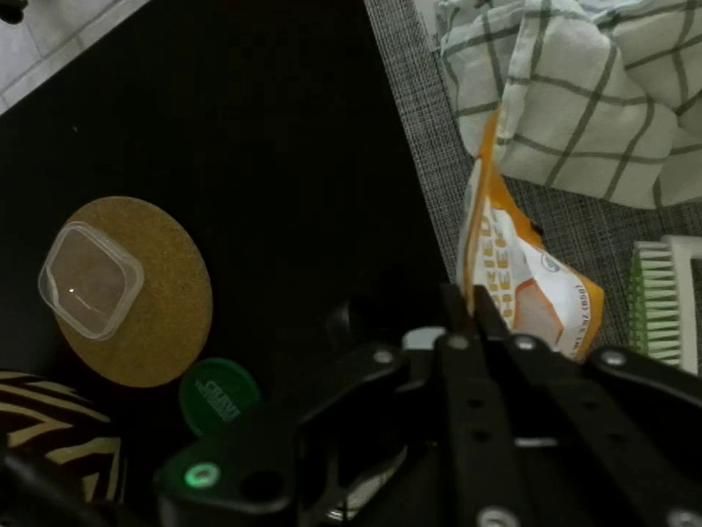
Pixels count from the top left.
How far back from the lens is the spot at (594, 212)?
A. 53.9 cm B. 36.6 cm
B.
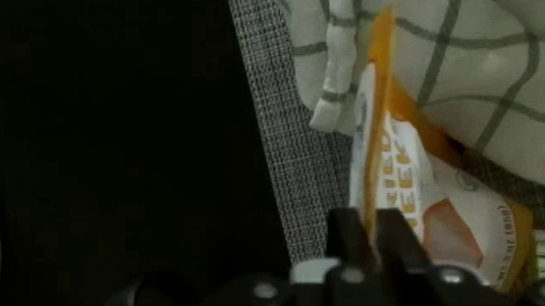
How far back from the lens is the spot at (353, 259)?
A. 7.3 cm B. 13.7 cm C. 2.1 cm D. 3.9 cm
B.
